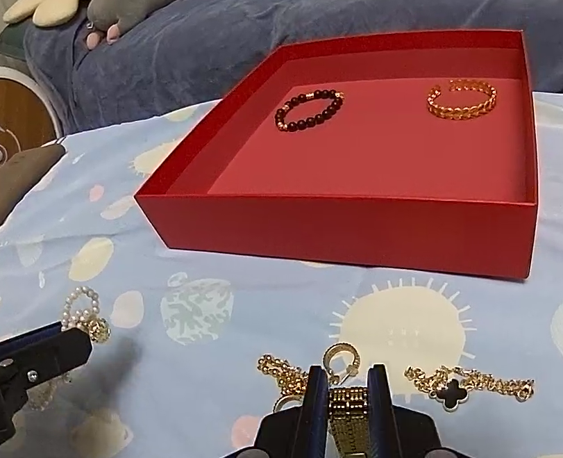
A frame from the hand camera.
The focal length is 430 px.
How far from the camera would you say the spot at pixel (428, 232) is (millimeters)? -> 191
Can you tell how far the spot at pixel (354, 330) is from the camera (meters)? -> 0.202
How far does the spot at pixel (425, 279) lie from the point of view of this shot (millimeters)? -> 208
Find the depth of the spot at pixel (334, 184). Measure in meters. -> 0.294
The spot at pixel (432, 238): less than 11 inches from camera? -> Yep.
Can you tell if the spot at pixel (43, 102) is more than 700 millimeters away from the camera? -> Yep.
